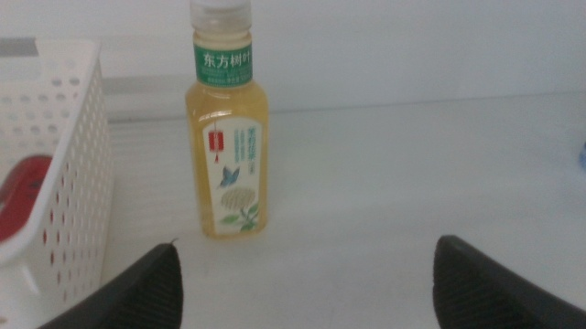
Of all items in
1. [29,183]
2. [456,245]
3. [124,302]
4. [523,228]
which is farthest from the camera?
[523,228]

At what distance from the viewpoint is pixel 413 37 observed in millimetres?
549

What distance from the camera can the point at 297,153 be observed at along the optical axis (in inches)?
19.50

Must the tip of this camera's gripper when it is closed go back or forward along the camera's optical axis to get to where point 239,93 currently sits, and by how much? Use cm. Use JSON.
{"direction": "forward", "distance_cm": 17.7}

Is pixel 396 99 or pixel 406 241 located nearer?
pixel 406 241

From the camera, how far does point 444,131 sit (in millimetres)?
549

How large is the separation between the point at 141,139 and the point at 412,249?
0.339 meters

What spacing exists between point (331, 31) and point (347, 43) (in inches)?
1.09

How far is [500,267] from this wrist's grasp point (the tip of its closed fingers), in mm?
49

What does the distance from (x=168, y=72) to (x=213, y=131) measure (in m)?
0.250

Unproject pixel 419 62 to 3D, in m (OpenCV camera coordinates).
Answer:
(0.169, -0.144, 0.575)

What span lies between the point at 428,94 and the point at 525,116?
0.443ft

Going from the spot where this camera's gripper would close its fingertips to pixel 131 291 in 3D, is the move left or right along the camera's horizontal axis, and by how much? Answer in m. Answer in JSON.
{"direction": "left", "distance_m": 0.039}

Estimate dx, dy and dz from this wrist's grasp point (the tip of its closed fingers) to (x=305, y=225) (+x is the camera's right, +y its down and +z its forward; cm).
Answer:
(0.4, 2.8, 27.9)

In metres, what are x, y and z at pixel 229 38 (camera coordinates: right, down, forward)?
(-0.045, -0.085, 0.275)

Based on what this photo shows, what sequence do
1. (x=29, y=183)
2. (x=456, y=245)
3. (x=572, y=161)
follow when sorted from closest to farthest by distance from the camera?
1. (x=456, y=245)
2. (x=29, y=183)
3. (x=572, y=161)

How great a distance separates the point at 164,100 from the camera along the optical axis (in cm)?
53.4

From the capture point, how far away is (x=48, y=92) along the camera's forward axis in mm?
383

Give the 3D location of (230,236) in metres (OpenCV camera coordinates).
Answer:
(-0.060, 0.062, 0.370)

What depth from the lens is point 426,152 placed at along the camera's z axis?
50.6cm

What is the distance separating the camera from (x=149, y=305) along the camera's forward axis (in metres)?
0.095

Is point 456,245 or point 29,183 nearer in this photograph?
point 456,245

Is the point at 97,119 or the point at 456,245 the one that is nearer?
the point at 456,245

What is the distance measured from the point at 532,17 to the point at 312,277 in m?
0.480

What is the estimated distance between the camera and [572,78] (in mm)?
649

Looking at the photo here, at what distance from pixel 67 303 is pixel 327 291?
0.610 ft

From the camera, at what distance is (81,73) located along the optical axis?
0.379m
